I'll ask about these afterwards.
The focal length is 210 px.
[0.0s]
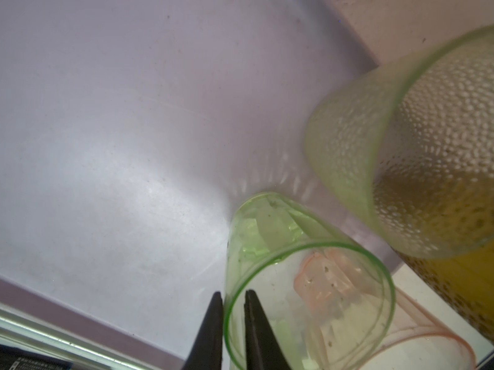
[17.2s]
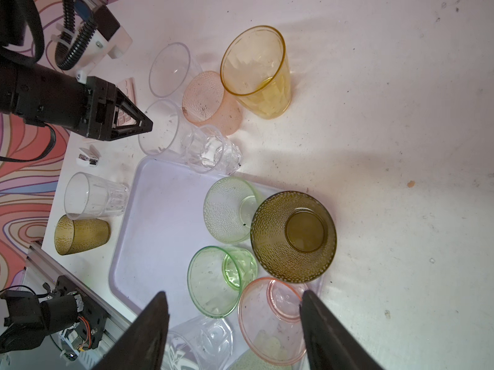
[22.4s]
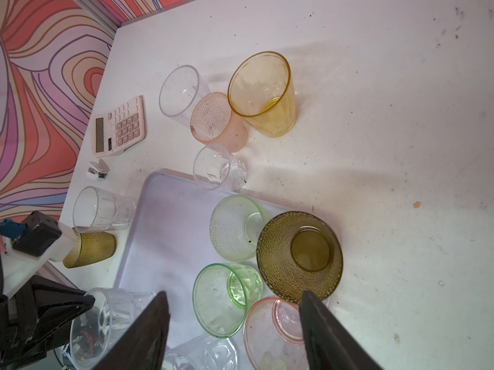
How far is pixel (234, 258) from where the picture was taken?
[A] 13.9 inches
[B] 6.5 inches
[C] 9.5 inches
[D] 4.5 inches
C
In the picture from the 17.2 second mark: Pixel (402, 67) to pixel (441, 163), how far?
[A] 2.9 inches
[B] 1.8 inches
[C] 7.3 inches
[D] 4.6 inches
D
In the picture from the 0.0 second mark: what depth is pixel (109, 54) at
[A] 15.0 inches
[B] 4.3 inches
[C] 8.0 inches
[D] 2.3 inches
B
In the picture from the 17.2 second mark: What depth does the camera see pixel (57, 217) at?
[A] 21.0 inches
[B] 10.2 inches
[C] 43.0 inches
A
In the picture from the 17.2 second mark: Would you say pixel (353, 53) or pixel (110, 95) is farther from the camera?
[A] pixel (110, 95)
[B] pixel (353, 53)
B
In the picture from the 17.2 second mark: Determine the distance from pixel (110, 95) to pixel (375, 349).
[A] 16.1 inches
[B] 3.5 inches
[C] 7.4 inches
A
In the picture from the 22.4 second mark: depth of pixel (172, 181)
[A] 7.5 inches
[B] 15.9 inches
B
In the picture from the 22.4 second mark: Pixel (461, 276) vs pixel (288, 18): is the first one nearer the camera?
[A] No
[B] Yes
B
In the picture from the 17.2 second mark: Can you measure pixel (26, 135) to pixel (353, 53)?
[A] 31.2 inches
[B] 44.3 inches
A
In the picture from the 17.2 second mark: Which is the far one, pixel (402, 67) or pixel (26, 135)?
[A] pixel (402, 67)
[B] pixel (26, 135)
B
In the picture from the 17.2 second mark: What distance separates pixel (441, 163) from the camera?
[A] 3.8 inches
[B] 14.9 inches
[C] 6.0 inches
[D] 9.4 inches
D
